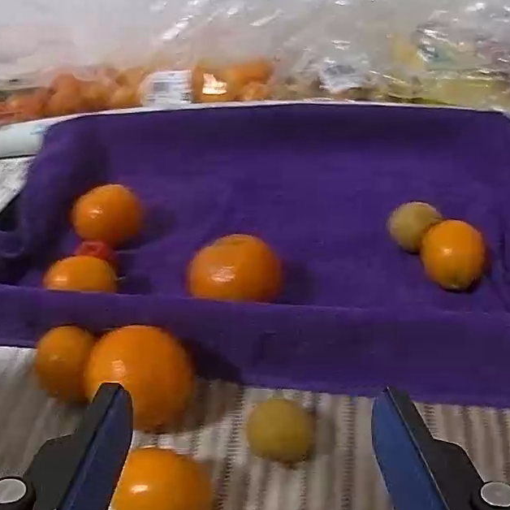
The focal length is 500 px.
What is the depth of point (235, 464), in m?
0.185
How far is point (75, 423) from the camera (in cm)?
20.8
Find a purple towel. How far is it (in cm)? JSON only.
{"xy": [311, 178], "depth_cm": 33.0}
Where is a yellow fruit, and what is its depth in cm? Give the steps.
Position in the image: (279, 426)
Edge pixels: (274, 460), (286, 399)
Apparent size = √((286 - 274)² + (460 - 399)²) = 62 px
True size ≈ 2.3 cm
Depth = focal length · true size / apparent size = 500 · 2.3 / 62 = 18.5 cm
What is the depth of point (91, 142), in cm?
36.9
